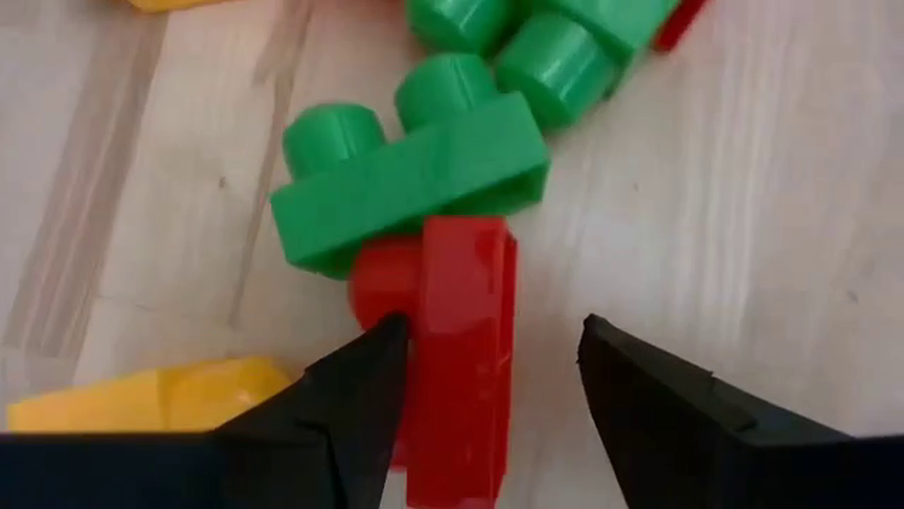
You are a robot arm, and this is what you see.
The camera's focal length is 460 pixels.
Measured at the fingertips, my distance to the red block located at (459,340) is 2.3 cm.
